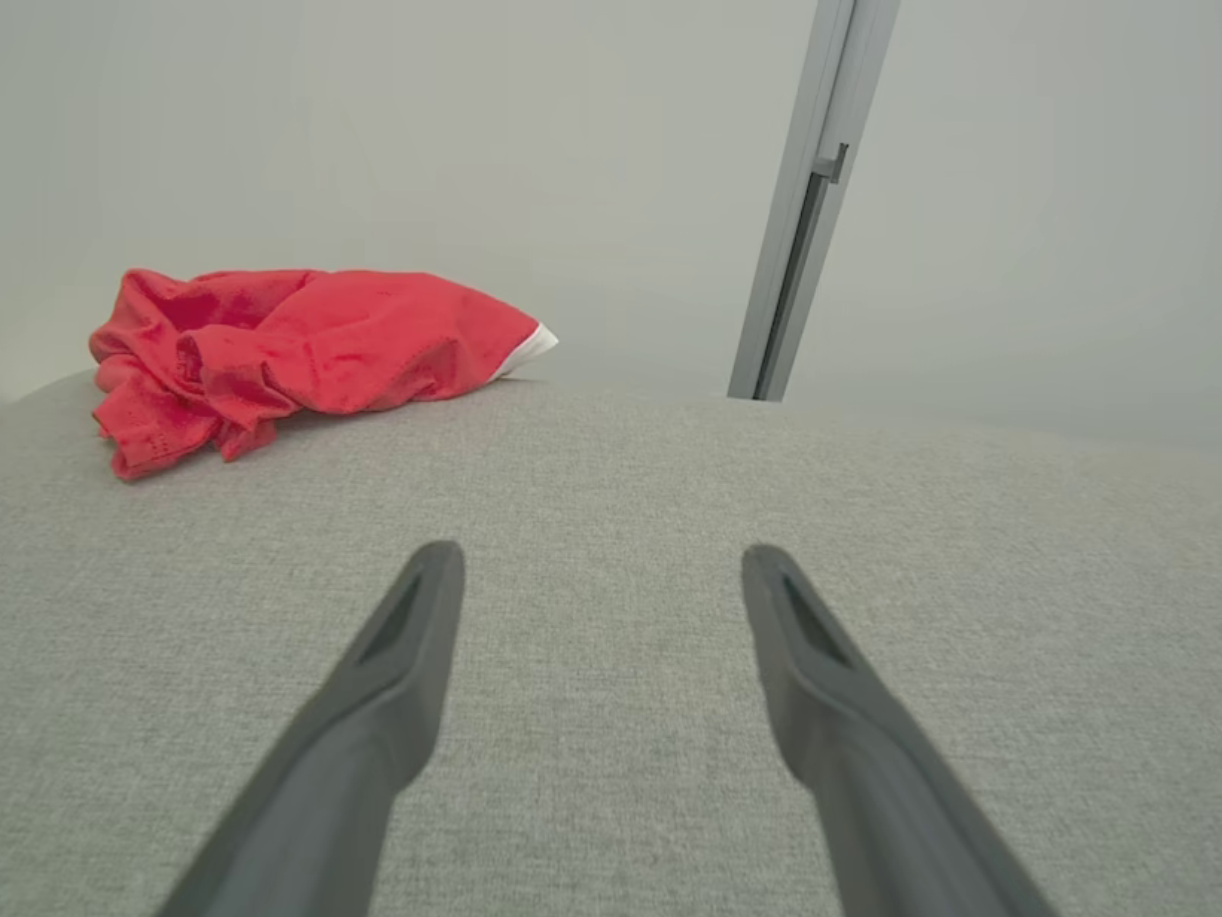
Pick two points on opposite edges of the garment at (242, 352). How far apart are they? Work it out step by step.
Actual size: about 22.4 cm
Opposite edges: (95, 382), (499, 301)
Size in pixels = sqrt((499 - 95)^2 + (382 - 301)^2) = 412 px
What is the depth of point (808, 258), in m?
0.73
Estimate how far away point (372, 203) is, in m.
0.68
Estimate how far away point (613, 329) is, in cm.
75.4
